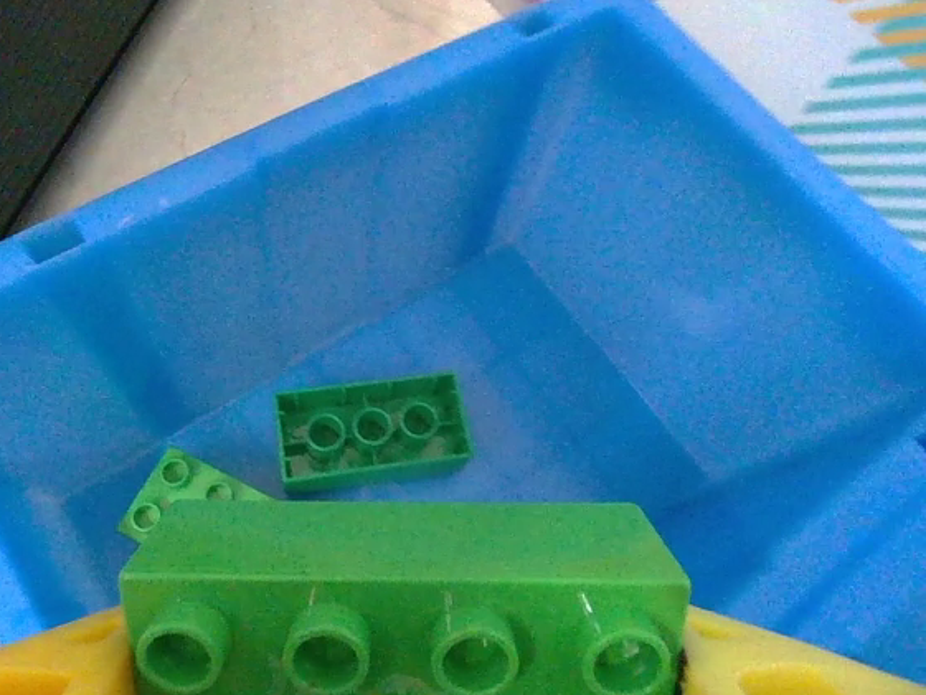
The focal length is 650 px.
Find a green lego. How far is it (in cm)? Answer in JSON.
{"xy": [322, 644], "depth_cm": 7.3}
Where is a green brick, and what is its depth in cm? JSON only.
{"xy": [179, 476], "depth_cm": 21.0}
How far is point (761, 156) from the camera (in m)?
0.164
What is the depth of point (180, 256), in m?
0.158
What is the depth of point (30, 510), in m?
0.198
